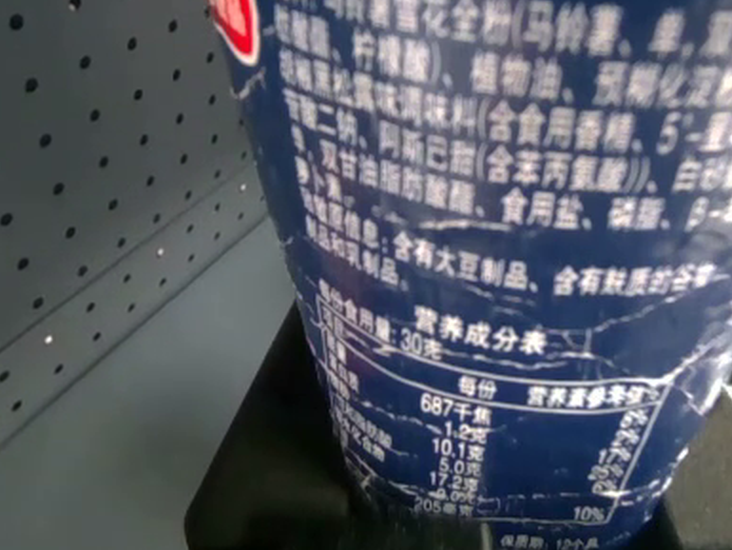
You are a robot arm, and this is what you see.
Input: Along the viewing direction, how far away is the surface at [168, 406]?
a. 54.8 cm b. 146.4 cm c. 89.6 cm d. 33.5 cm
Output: d
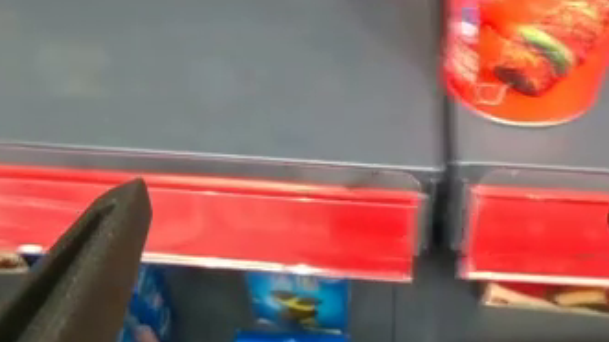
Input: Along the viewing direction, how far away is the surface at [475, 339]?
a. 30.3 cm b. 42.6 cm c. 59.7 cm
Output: c
